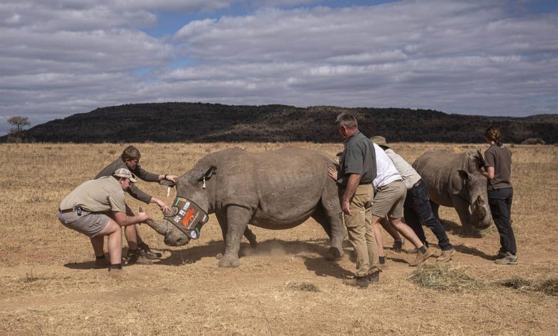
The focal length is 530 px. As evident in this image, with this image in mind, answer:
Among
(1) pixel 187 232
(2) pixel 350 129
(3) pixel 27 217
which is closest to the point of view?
(2) pixel 350 129

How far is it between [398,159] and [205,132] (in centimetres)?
6454

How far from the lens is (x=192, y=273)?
8469 mm

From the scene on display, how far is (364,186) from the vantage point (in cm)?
755

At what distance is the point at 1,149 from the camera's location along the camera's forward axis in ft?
97.1

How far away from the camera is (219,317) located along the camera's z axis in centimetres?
623

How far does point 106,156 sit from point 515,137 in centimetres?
5259

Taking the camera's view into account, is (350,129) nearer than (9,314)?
No

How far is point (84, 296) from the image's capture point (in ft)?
23.5

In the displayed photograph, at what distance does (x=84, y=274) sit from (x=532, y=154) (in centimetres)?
3075

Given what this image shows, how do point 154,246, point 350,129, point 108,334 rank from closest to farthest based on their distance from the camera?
point 108,334
point 350,129
point 154,246

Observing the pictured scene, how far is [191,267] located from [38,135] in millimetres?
69386

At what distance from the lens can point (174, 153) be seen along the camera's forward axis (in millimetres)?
29156

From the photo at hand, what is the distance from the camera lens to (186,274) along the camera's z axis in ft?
27.7

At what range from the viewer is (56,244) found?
420 inches

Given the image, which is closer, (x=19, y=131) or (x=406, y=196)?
(x=406, y=196)

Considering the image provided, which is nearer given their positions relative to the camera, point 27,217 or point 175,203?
point 175,203

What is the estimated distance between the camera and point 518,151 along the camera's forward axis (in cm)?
3606

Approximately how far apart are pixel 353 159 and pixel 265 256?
11.2 feet

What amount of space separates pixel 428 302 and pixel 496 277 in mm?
1893

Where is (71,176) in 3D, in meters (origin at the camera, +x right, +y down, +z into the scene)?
(-7.41, 0.32, 19.05)

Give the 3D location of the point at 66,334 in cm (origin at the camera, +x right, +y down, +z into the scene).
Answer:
(-226, 178, 568)

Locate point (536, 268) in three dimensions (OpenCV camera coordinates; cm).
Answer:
(430, 168, 888)
